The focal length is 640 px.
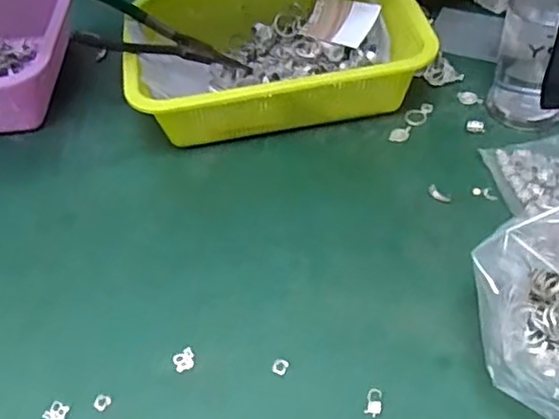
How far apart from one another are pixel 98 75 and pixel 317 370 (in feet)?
1.39

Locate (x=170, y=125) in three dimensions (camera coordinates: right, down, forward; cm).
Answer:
(-9.5, -7.3, 55.4)

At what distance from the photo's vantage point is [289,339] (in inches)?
17.16

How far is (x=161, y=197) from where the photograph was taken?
537mm

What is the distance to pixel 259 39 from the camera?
635mm

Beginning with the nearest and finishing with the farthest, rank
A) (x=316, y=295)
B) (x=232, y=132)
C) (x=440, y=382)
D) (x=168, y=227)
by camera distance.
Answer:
(x=440, y=382), (x=316, y=295), (x=168, y=227), (x=232, y=132)

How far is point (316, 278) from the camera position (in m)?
0.46

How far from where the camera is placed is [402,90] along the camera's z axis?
56.8cm

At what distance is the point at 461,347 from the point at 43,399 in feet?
0.90

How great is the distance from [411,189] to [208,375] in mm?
219

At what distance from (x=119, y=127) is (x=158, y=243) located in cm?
16.4

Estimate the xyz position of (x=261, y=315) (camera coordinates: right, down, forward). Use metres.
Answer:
(-0.012, 0.074, 0.449)

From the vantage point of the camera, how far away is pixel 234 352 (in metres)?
0.43

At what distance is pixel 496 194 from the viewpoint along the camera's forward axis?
508 millimetres

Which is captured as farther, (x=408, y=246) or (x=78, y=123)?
(x=78, y=123)

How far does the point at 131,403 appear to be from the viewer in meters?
0.41

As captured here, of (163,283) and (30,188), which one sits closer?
(163,283)

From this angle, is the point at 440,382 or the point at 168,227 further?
the point at 168,227

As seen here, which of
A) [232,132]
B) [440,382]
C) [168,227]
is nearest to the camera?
[440,382]

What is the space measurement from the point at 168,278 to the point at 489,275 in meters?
0.23

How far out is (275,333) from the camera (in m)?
0.44

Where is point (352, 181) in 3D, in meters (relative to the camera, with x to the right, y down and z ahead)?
(0.060, -0.023, 0.530)

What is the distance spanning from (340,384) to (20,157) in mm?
362
